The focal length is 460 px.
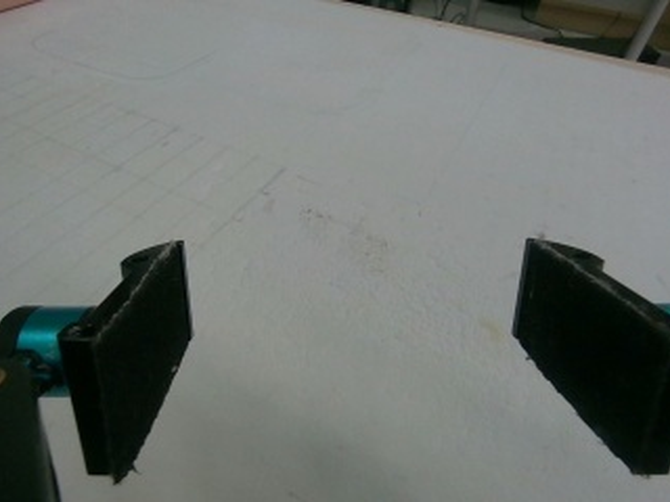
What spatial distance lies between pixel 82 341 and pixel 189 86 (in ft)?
0.94

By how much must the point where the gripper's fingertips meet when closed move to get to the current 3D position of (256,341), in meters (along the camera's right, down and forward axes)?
(-0.031, 0.028, 0.057)

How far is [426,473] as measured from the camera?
0.465 ft

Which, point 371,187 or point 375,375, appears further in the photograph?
point 371,187

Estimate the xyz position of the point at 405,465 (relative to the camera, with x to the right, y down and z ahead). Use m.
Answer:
(0.022, 0.067, 0.143)

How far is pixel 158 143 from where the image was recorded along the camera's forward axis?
0.851ft

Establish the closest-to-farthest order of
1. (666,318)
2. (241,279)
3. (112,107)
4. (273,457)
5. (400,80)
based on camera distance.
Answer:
(666,318), (273,457), (241,279), (112,107), (400,80)

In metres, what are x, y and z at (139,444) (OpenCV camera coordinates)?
(-0.033, 0.032, 0.073)

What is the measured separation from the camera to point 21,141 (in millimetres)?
254

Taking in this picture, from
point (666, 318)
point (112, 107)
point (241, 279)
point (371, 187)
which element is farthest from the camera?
point (112, 107)

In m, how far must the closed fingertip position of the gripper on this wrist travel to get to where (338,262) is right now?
0.09

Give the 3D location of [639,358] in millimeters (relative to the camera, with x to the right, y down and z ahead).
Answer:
(46, 16, 72)

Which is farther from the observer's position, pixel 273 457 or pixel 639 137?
pixel 639 137

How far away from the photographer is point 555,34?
211.5cm

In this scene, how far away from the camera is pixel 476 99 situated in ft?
1.05

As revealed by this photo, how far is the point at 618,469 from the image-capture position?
0.15m

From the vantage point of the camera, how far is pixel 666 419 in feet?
0.23

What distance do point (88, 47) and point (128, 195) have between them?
207 millimetres

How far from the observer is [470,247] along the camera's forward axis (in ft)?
0.70

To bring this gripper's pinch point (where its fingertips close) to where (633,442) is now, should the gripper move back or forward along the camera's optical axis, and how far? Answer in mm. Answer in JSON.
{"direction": "back", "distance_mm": 39}

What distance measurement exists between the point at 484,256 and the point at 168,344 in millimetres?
160

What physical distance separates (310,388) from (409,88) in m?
0.24

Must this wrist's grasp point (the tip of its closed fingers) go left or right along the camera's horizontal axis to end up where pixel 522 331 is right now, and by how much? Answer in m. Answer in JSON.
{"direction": "right", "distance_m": 0.041}

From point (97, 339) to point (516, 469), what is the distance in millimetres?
134

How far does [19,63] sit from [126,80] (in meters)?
0.09

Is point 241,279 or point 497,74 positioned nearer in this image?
point 241,279

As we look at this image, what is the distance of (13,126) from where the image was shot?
0.866 ft
